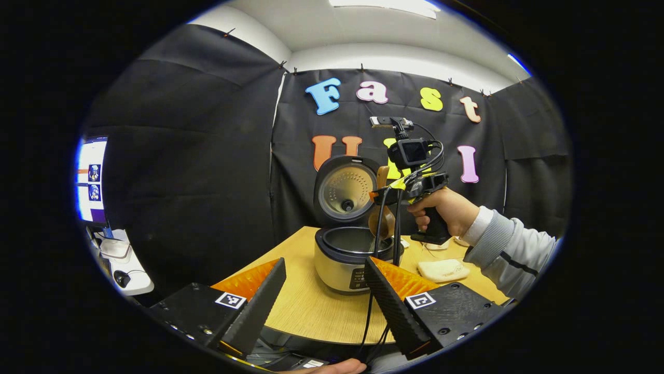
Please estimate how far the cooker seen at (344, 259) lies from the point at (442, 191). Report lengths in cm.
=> 24 cm
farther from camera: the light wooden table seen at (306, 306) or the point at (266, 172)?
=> the point at (266, 172)
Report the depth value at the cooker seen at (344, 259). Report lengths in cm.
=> 32 cm
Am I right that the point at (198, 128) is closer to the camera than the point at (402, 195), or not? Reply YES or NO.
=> NO
